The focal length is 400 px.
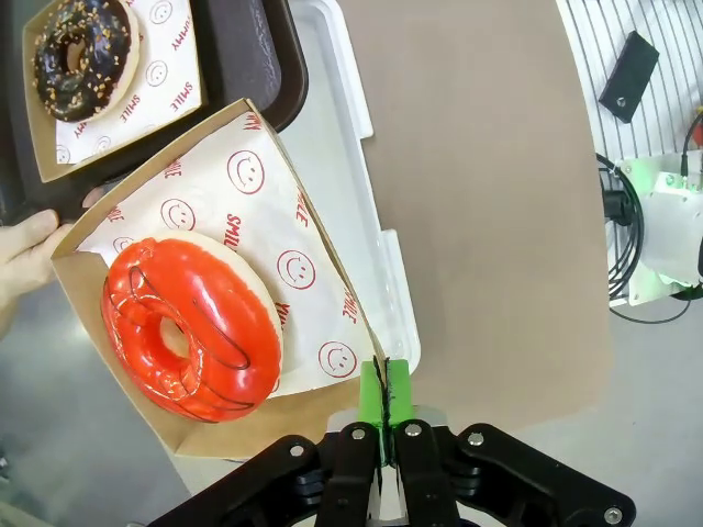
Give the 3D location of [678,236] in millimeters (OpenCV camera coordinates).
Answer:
(445, -44, 409)

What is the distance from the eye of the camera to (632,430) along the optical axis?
3.783ft

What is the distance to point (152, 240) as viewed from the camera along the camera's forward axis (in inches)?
5.65

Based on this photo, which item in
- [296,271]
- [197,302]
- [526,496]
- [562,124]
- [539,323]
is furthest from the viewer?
[539,323]

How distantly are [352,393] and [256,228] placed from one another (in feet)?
0.277

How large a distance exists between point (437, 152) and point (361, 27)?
0.161 m

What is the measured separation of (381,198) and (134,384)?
317 millimetres

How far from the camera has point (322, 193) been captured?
1.400 ft

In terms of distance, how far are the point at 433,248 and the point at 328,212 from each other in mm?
122

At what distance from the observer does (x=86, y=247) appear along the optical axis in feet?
0.558

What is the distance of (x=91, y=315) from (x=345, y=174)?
305mm

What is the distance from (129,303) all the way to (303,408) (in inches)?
3.77

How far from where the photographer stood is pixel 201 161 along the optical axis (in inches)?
5.88

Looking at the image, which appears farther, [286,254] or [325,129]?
[325,129]

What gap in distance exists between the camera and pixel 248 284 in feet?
0.468

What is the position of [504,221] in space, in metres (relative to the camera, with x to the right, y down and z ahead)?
(0.170, -0.053, 0.415)

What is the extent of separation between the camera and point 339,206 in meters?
0.428

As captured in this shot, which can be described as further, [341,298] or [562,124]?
[562,124]

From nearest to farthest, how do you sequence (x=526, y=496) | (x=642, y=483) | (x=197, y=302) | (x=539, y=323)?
1. (x=526, y=496)
2. (x=197, y=302)
3. (x=539, y=323)
4. (x=642, y=483)

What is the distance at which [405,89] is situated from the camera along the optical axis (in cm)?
39.0

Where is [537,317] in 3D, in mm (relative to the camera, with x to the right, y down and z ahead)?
(224, 59, 440)

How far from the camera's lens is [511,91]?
0.376 m

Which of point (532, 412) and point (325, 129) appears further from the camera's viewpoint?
point (532, 412)
